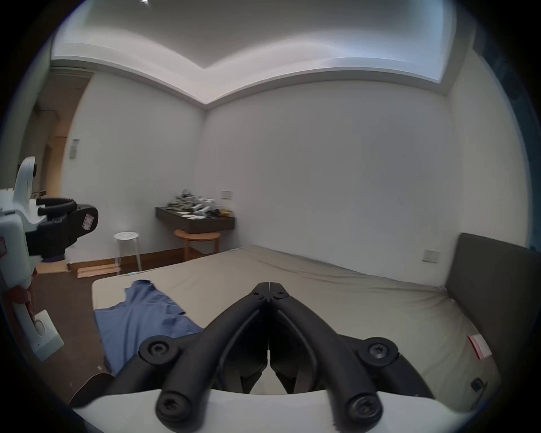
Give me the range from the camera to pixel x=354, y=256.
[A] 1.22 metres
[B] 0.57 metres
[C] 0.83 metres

[A] 1.22 metres

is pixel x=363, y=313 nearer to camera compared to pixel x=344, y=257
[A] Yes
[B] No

[A] Yes

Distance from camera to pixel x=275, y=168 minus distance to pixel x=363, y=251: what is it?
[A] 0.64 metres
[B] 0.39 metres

[B] 0.39 metres

